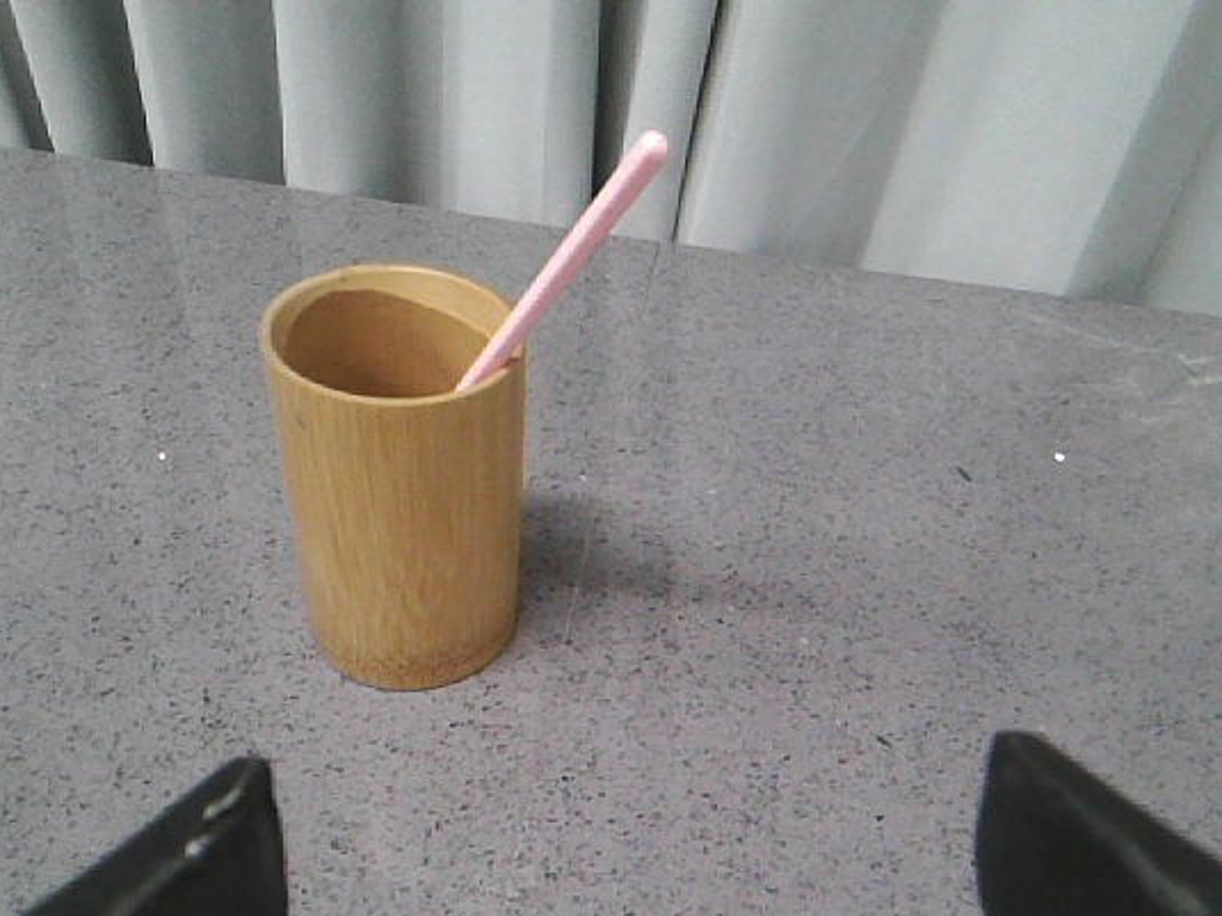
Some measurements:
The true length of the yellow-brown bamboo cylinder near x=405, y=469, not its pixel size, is 15cm.
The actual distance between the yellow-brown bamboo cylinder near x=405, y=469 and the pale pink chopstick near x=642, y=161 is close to 12cm.
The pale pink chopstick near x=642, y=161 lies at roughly 27cm from the camera.
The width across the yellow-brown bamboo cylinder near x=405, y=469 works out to 7cm.
